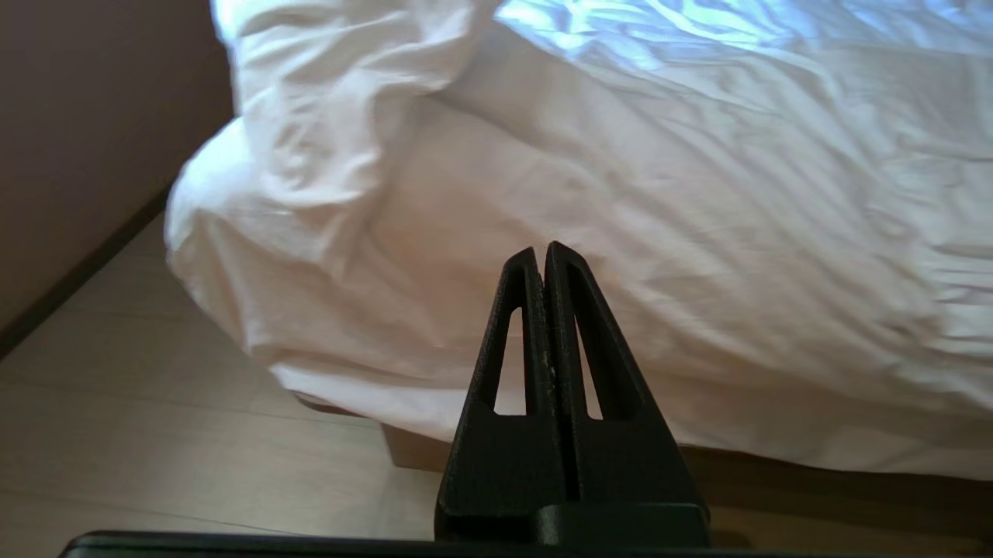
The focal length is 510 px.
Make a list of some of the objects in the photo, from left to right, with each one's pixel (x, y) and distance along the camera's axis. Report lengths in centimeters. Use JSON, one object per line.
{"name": "white blanket", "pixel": [783, 211], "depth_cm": 40.3}
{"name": "wooden bed", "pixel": [958, 512], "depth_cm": 78.6}

